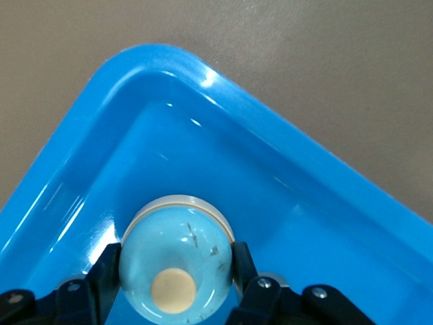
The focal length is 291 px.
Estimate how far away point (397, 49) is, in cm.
16.8
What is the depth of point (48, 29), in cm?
17.2
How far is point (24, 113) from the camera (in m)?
0.175
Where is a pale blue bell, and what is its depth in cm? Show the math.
Pixel: (178, 234)
Opposite edges: (119, 259), (232, 261)
Apparent size = sqrt((232 - 119)**2 + (261 - 259)**2) = 113 px
Physical size ~ 5.2 cm
Distance = focal length * physical size / apparent size = 291 * 5.2 / 113 = 13.4 cm
